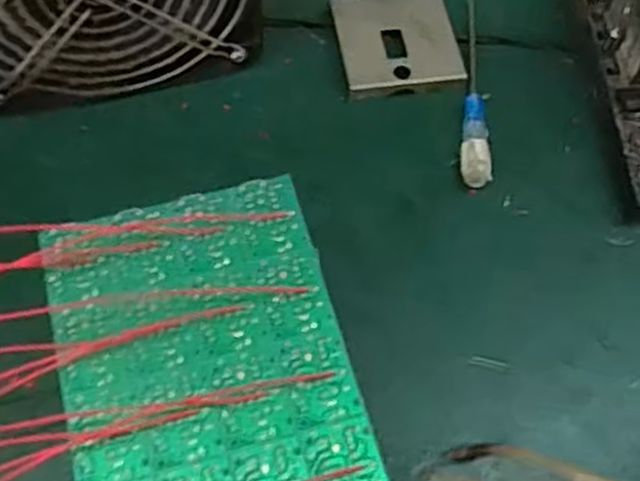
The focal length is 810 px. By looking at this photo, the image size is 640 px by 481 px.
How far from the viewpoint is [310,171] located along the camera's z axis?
401 millimetres

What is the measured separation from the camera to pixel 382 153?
41.0 centimetres

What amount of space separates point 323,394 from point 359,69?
0.654 feet

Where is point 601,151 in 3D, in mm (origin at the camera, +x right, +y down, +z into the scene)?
(146, -46, 417)

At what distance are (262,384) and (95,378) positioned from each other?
0.060 meters

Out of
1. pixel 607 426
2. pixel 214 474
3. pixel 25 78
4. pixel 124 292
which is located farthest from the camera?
pixel 25 78

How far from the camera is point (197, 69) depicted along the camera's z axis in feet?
1.407

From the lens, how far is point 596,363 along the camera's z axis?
0.365m

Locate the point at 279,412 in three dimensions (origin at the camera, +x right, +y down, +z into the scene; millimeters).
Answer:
(-14, 61, 288)

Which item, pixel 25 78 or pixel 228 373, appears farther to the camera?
pixel 25 78

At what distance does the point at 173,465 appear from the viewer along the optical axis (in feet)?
0.913

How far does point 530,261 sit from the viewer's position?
1.275ft

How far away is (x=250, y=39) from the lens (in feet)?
1.376

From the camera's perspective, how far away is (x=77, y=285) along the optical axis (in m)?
0.309

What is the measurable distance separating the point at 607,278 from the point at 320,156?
0.152 metres

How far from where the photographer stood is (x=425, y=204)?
0.398 m

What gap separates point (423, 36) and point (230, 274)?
0.656ft

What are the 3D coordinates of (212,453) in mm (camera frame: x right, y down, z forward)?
(-37, 74, 280)

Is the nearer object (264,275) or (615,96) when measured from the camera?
(264,275)

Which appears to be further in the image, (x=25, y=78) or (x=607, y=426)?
(x=25, y=78)

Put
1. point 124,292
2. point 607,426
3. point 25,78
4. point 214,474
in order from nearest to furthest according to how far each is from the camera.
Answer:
1. point 214,474
2. point 124,292
3. point 607,426
4. point 25,78

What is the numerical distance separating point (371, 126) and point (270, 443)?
0.631ft

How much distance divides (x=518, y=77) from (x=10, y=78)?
0.262 m
